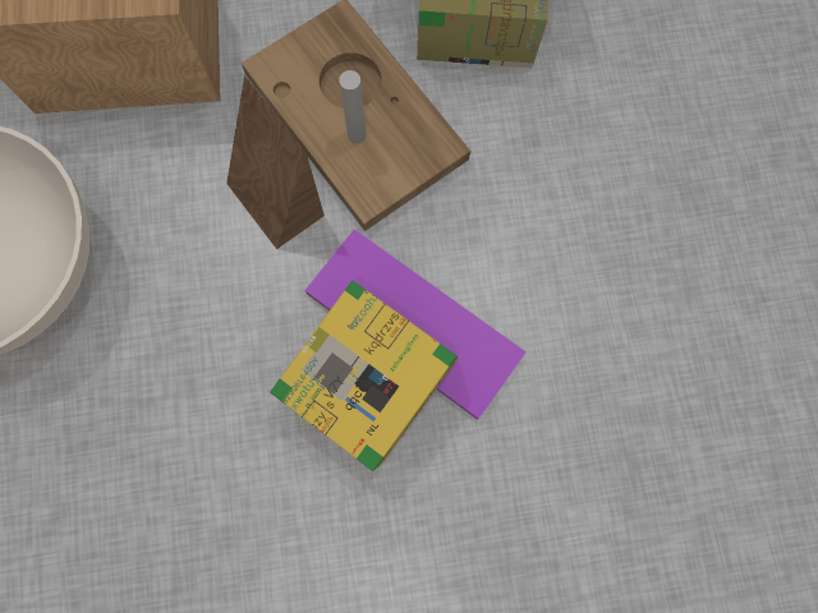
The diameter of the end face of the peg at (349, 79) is 12 mm.
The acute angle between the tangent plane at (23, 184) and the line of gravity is 43°.
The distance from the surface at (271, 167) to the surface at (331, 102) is 94 mm.
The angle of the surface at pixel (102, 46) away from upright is 0°.
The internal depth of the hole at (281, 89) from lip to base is 5 mm.
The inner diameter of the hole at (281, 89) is 12 mm.
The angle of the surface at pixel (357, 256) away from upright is 90°.
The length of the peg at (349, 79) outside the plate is 67 mm.
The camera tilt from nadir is 14°.
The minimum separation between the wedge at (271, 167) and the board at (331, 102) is 15 mm.
